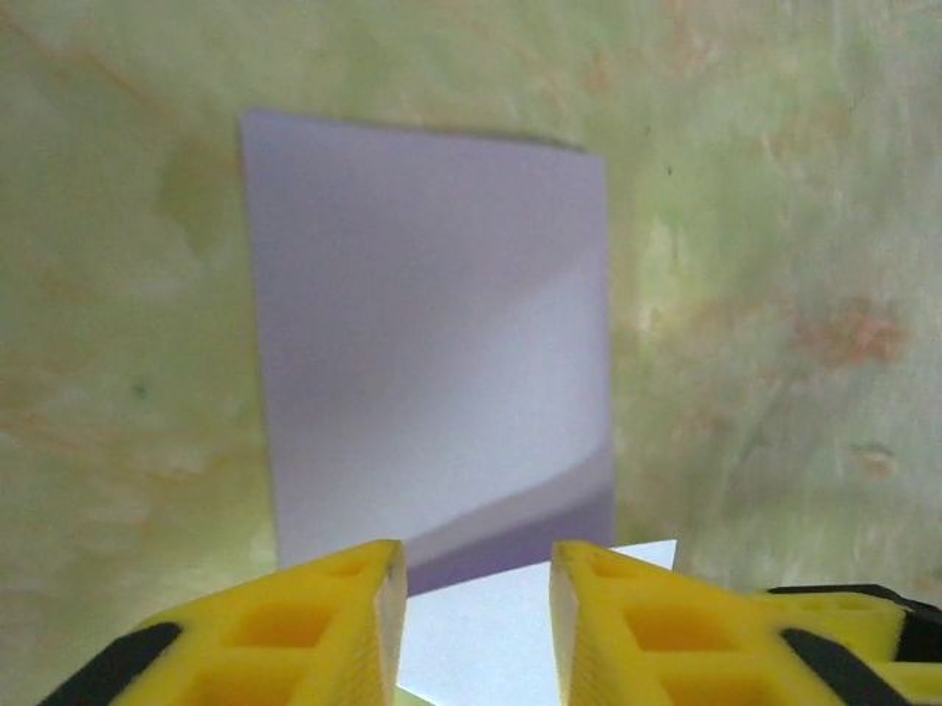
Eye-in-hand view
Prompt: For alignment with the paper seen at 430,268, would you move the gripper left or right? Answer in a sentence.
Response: In this image, the paper seen at 430,268 sits on the gripper's left.

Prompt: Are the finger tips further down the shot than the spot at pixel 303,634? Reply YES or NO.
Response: NO.

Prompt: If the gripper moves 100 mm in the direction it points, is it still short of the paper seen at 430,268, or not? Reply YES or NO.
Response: NO

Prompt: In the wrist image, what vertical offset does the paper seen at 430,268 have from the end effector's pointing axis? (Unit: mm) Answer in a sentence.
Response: Seen from the wrist camera, the paper seen at 430,268 sits off the gripper axis vertically, at 24 mm up.

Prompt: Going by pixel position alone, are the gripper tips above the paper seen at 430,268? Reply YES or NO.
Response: NO.

